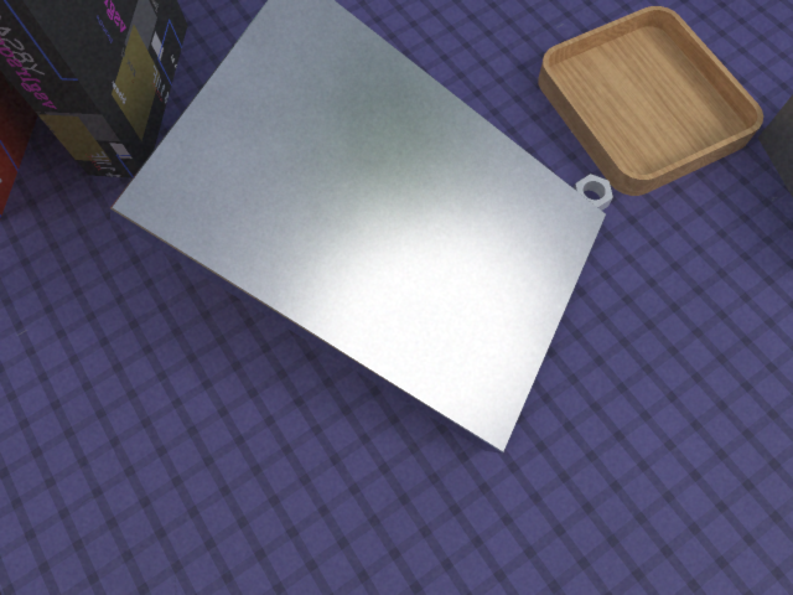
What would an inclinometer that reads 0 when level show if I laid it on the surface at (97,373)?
Approximately 0 deg
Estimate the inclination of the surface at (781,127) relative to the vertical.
Approximately 0 deg
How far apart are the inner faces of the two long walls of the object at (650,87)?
Approximately 3.0 inches
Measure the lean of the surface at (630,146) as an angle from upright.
Approximately 90 deg
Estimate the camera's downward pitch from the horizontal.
Approximately 67 deg
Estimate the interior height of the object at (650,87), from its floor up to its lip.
Approximately 0.4 inches
